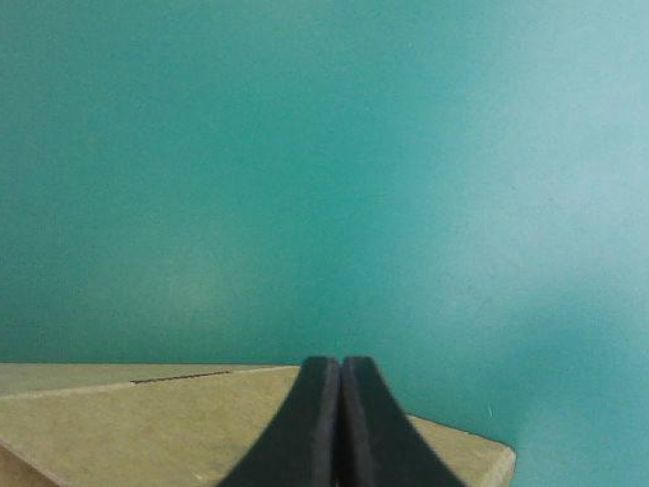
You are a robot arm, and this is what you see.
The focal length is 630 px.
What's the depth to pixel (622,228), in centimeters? 25.3
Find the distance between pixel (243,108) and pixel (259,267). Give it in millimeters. 85
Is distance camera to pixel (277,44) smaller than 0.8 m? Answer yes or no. Yes.
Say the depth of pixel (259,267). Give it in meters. 0.318
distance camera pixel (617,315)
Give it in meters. 0.252
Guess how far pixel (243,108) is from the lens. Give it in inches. 13.0
